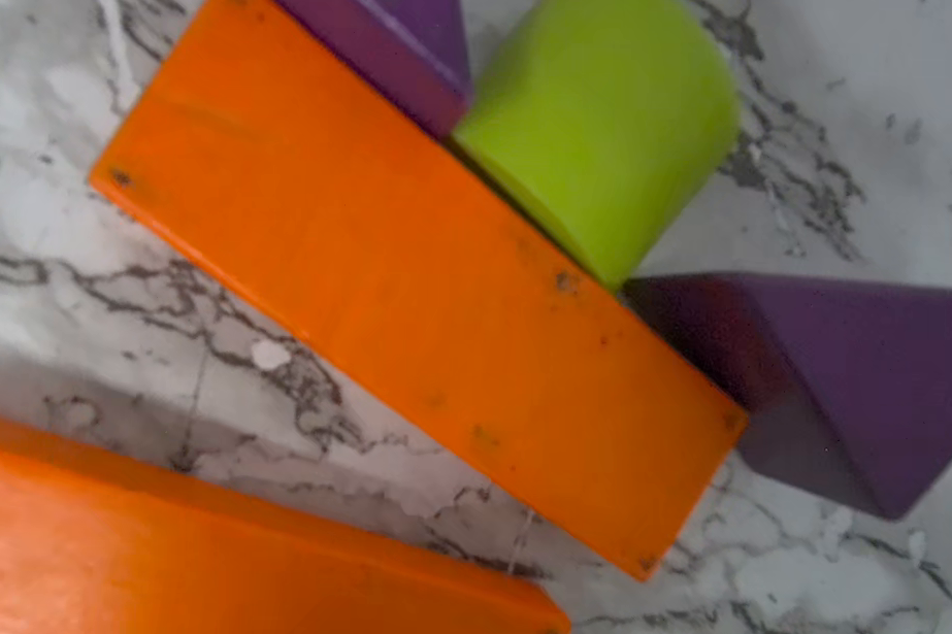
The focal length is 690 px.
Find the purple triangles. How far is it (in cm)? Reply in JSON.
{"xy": [876, 371], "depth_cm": 8.8}
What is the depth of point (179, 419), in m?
0.098
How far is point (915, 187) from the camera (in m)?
0.120
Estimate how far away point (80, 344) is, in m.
0.094
